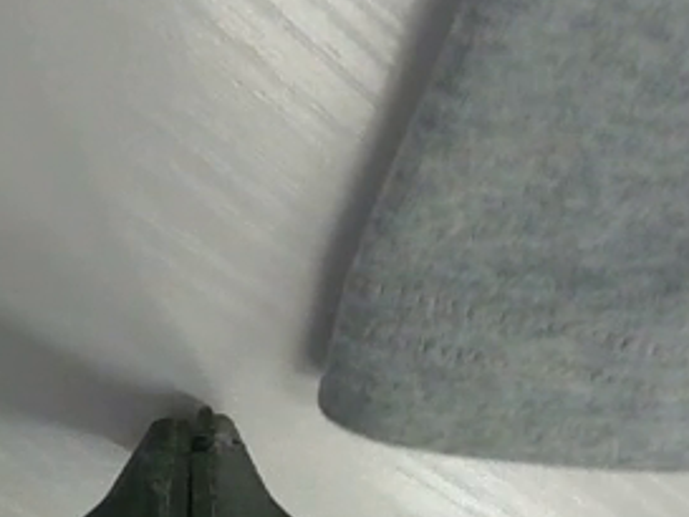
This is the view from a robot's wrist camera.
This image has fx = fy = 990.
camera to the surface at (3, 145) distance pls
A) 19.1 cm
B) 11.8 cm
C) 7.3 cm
B
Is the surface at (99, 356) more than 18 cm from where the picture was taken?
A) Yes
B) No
B
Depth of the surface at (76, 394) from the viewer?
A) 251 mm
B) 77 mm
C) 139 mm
C
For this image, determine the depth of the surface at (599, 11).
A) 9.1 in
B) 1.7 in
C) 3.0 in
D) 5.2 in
D
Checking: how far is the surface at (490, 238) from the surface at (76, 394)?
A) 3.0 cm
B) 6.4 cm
B
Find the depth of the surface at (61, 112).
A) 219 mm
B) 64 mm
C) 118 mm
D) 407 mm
C
